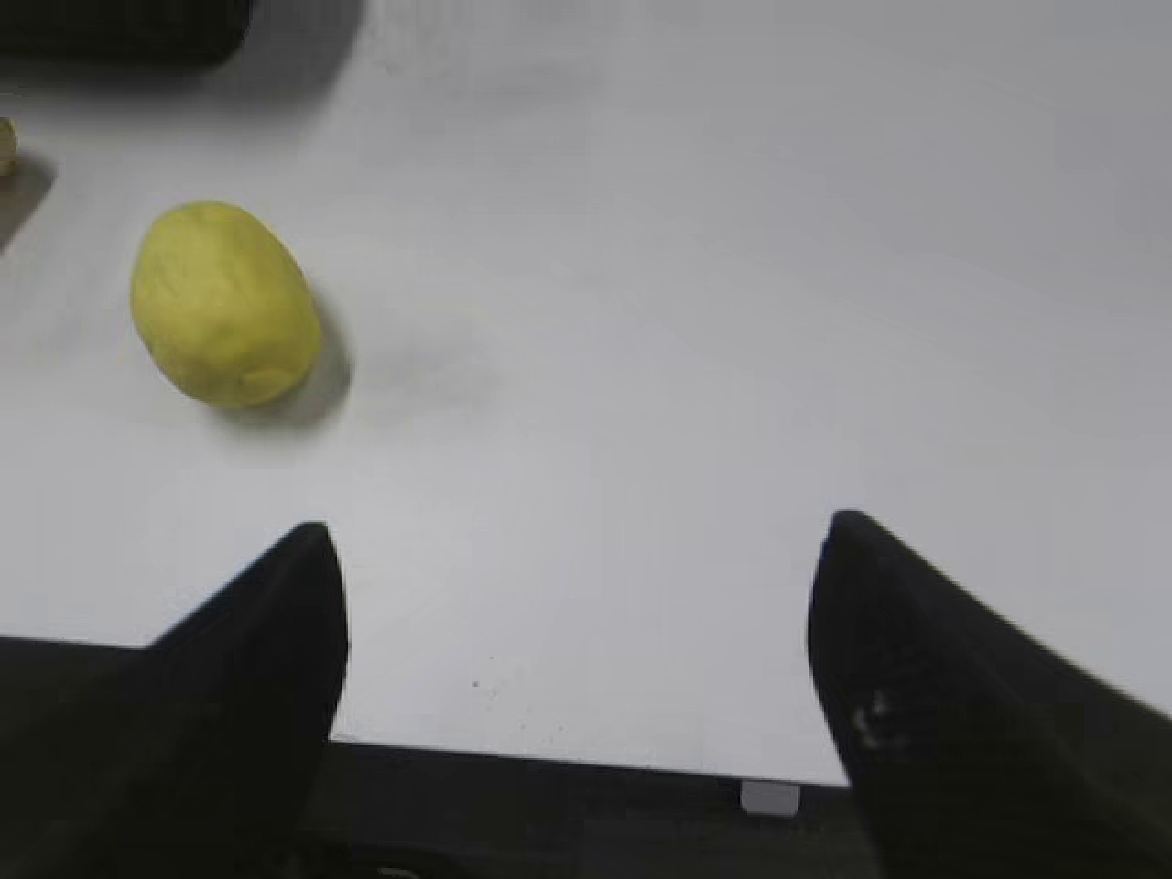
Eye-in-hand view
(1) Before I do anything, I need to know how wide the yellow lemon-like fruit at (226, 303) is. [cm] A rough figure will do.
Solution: approx. 6 cm
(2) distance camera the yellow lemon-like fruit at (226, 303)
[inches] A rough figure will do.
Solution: approx. 12 in
